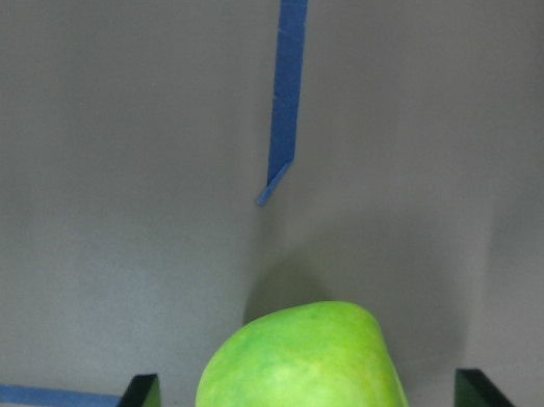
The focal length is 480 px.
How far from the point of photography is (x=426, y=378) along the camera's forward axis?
20.6 cm

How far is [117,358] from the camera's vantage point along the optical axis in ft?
0.702

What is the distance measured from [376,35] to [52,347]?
189 millimetres

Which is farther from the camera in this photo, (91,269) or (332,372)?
(91,269)

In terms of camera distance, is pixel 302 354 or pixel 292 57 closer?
pixel 302 354

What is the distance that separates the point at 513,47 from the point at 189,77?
0.118 metres

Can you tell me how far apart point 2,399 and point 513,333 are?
0.753 ft

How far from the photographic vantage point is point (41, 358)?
0.217 meters

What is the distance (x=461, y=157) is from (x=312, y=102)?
6.0 cm

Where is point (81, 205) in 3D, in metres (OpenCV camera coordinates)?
(-0.078, 0.001, 0.198)

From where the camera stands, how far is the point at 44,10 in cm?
18.1

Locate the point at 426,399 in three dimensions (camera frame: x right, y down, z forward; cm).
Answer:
(6.7, 8.5, 20.8)

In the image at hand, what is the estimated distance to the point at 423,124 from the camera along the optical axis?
0.595 ft

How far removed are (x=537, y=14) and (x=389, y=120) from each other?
0.062m

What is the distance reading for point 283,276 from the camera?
19.9cm

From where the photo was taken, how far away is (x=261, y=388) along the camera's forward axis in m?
0.144

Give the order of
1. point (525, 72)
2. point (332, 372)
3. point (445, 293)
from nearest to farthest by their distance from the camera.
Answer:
point (332, 372) < point (525, 72) < point (445, 293)

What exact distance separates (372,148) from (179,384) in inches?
5.23

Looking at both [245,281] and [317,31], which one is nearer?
[317,31]

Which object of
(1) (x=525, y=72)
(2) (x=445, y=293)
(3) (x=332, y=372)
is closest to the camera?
(3) (x=332, y=372)

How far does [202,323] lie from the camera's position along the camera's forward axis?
207mm

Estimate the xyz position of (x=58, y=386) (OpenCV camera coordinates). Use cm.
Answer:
(-9.8, 8.4, 22.0)

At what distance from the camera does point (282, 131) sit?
0.608 feet
